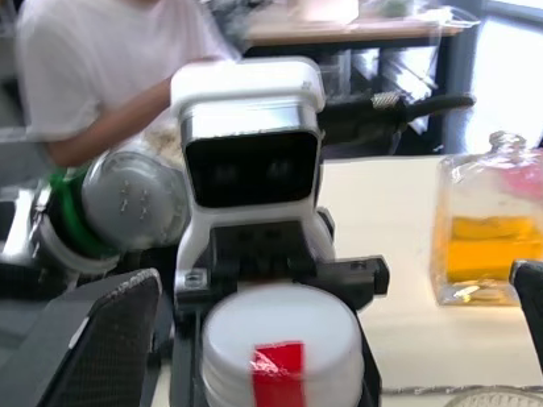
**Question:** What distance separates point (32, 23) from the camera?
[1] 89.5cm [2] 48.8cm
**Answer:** 1

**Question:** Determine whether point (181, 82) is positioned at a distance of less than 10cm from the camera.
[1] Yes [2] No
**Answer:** 2

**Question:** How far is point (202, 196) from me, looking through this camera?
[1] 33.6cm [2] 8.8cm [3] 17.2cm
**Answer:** 3

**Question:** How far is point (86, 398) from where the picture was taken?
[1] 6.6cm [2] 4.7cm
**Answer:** 1

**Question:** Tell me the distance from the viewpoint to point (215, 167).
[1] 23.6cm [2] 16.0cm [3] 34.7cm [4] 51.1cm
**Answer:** 2

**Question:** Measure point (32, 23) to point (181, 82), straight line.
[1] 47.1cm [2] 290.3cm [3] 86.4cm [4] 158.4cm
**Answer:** 3

